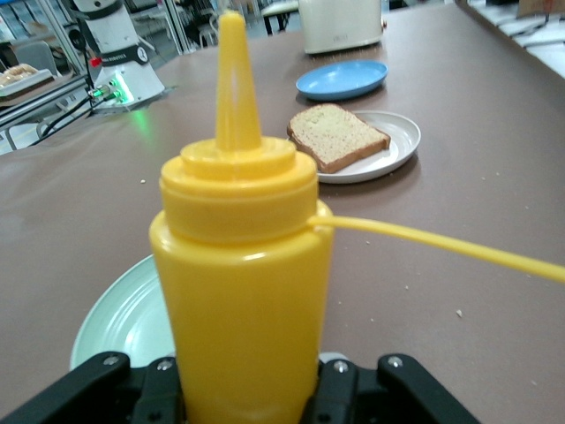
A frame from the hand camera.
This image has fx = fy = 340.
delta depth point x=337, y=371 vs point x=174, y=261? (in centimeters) 3 cm
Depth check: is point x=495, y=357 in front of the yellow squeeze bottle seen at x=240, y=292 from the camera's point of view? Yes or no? no
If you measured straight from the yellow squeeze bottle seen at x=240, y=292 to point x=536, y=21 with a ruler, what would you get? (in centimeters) 115 cm
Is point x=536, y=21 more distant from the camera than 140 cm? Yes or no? no
